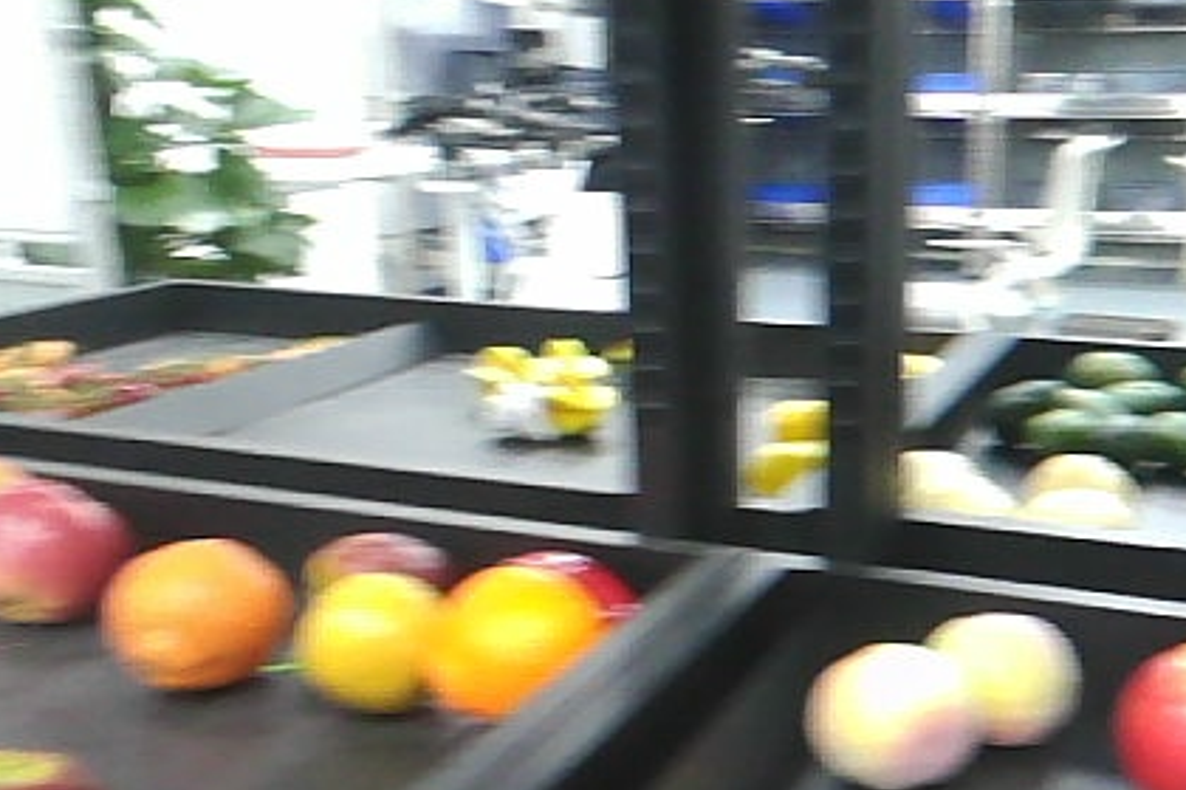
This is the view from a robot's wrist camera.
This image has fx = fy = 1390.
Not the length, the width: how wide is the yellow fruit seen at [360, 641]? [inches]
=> It's about 3 inches across.
